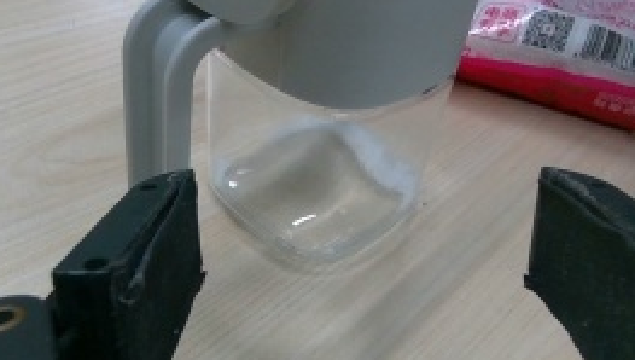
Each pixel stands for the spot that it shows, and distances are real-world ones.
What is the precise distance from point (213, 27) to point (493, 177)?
161 millimetres

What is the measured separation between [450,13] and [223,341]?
115mm

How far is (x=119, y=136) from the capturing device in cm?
22.9

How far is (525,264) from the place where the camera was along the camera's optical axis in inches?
7.81

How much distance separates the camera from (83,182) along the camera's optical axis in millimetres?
205

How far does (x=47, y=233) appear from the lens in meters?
0.183

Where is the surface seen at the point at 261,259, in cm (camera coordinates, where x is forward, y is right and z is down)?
(18.6, -1.9, 2.8)

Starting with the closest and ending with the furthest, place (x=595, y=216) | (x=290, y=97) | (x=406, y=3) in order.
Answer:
1. (x=595, y=216)
2. (x=406, y=3)
3. (x=290, y=97)

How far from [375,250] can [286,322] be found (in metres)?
0.046

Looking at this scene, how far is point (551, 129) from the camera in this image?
0.904 ft

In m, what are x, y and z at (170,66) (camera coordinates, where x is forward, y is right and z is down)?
(0.120, -0.034, -0.026)

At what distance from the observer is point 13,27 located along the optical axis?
0.291 meters

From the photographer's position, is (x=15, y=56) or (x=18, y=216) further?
(x=15, y=56)

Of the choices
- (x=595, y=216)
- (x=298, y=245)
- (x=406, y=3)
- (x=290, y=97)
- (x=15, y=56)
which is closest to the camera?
(x=595, y=216)

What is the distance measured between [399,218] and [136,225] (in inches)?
5.75

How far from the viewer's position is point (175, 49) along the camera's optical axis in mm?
119

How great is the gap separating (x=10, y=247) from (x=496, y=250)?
17.4 cm

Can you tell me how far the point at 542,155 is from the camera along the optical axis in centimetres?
25.6

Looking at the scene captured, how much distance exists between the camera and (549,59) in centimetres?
26.5

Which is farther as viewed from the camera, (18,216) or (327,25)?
(18,216)

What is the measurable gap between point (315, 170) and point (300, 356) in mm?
86

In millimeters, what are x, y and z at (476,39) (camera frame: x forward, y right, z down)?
(276, 85, -75)

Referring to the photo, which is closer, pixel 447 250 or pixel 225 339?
pixel 225 339
